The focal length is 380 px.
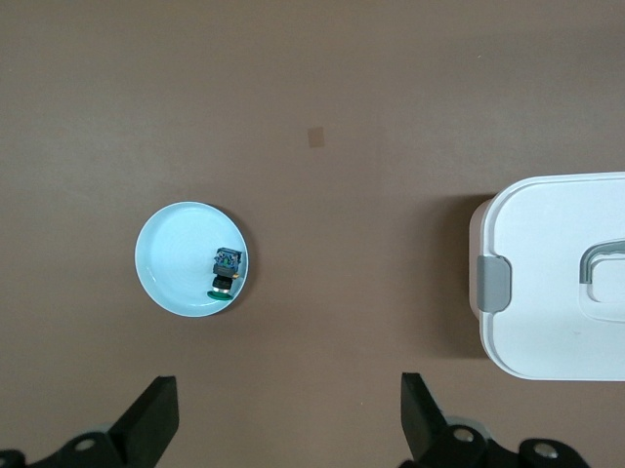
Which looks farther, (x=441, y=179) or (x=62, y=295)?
(x=62, y=295)

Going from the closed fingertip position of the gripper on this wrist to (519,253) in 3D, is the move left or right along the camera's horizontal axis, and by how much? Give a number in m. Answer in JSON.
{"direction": "right", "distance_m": 0.241}

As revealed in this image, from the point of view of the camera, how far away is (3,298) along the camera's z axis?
653 millimetres

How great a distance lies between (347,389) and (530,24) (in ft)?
2.03

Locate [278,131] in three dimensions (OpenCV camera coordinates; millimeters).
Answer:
(-57, -166, 585)

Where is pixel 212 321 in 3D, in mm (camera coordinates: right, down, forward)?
(-171, 137, 625)

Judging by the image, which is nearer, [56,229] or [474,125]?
[474,125]

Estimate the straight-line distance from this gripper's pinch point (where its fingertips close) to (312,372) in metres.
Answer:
0.48

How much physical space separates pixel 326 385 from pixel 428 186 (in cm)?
35.8

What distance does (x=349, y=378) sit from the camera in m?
0.61

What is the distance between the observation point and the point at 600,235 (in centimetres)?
41.8

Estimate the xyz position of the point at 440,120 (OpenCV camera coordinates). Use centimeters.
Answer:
(18.7, -17.6, 56.3)

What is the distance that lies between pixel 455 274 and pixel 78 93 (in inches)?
26.25

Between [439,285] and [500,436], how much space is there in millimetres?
266

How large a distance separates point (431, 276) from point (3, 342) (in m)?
0.74

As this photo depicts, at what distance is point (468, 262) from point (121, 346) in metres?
0.59

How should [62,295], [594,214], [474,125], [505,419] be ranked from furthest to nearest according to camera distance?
[62,295] → [505,419] → [474,125] → [594,214]

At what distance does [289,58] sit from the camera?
22.56 inches

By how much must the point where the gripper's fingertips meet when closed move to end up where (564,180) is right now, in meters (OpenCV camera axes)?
(0.285, -0.126, 0.249)

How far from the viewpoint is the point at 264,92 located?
58.1 cm

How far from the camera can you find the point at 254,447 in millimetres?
641

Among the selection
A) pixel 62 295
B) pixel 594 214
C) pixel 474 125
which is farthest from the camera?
pixel 62 295

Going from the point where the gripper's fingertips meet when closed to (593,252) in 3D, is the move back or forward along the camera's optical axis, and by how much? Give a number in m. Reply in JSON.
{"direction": "forward", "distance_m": 0.256}

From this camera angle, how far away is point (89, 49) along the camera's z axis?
0.60 metres

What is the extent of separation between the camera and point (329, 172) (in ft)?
1.92

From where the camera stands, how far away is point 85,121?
610 mm

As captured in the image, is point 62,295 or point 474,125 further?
point 62,295
